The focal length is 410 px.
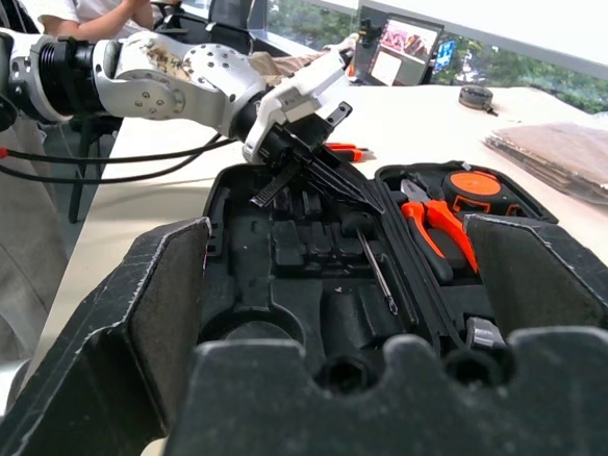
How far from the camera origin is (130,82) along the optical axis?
30.4cm

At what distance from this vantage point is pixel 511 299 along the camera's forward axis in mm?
82

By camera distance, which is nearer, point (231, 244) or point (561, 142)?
point (231, 244)

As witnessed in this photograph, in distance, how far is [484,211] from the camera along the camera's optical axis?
36.2cm

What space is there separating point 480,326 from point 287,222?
162 millimetres

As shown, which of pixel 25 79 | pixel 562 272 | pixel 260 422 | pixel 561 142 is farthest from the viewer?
pixel 561 142

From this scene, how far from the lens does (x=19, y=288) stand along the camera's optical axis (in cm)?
75.5

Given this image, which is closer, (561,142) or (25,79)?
(25,79)

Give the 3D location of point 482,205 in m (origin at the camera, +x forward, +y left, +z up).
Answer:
(0.359, -0.158, 0.020)

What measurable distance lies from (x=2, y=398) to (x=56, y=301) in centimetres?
6.9

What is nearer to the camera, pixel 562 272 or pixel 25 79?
pixel 562 272

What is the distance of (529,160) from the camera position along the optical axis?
0.486 meters

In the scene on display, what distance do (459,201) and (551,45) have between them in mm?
702

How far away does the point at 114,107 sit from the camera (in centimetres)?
32.0

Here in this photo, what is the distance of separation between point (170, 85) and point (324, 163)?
0.436ft

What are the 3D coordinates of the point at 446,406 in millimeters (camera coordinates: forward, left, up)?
(42, -15, -18)

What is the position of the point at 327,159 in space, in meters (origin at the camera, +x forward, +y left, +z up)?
(0.337, -0.019, 0.057)

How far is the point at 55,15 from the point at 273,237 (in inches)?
42.58

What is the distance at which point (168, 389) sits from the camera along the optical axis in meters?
0.068

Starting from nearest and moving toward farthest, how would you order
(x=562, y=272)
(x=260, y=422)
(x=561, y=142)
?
1. (x=260, y=422)
2. (x=562, y=272)
3. (x=561, y=142)

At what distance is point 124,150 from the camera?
1.493 ft

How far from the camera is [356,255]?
0.982 feet
